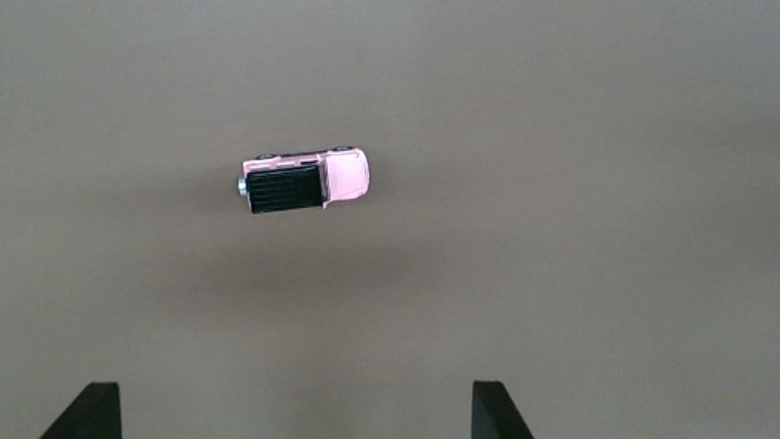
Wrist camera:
the car grasp width: 5.4 cm
the car camera range: 58.1 cm
the car actual length: 12.9 cm
